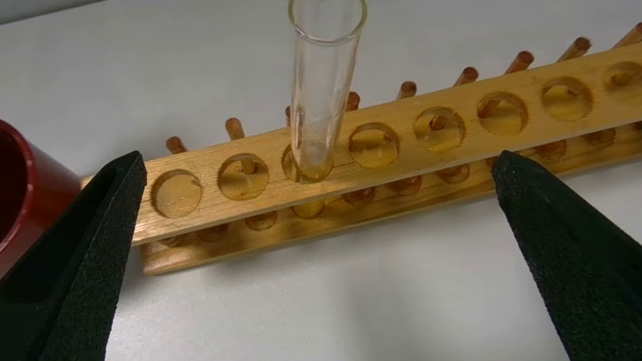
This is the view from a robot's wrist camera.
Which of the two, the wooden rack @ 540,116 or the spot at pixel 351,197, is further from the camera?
spot at pixel 351,197
